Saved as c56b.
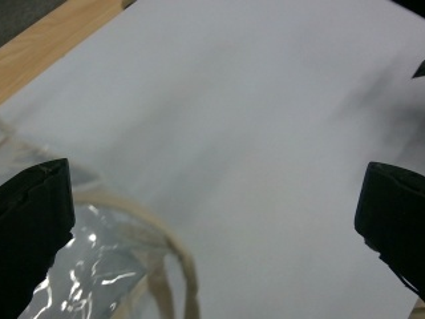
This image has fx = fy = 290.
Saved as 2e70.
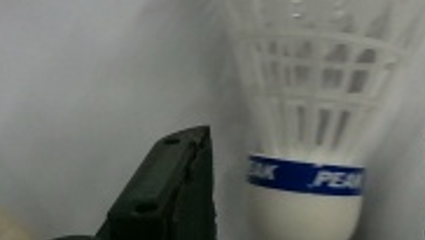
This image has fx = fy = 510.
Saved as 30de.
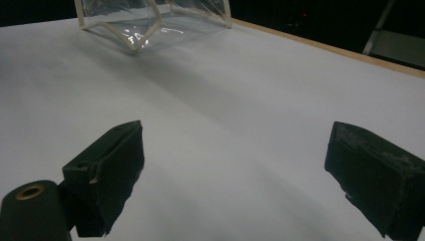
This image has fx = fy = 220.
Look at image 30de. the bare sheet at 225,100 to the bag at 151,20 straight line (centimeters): 22.4
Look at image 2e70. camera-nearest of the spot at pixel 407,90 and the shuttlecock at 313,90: shuttlecock at 313,90
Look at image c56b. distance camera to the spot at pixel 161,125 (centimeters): 34.7
